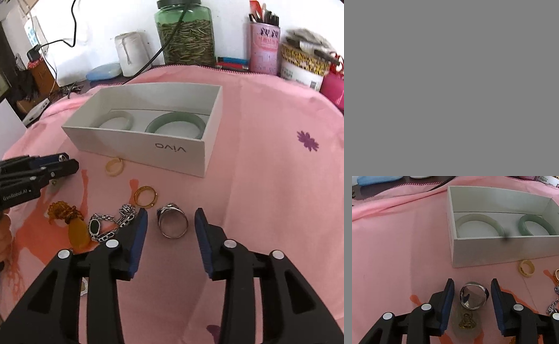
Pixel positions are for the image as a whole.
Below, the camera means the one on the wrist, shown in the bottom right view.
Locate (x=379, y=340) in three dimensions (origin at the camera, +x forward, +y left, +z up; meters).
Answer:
(0.057, 0.046, -0.047)

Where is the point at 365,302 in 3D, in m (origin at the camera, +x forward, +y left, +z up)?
(0.115, 0.101, -0.048)

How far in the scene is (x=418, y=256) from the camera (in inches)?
5.82

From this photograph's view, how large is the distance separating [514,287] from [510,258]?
0.033 meters

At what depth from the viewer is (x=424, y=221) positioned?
176 mm

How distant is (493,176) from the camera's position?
0.780 ft

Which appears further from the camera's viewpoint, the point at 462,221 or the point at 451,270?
the point at 462,221

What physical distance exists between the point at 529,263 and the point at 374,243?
0.675ft

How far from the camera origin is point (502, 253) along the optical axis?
129 mm

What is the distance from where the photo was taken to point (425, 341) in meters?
0.055

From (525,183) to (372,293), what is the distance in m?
0.384

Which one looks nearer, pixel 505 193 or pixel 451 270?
pixel 451 270

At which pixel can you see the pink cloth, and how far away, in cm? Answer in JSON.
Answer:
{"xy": [376, 258], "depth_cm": 14.3}

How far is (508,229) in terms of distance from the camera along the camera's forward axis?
0.582 ft

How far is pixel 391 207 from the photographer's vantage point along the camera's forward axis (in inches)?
7.51

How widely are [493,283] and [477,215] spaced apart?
110 mm

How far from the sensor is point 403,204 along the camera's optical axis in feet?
0.634

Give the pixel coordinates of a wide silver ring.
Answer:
[474,295]

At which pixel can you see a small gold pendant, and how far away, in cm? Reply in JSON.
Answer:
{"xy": [466, 322], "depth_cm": 11.3}

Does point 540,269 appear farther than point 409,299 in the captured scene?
Yes
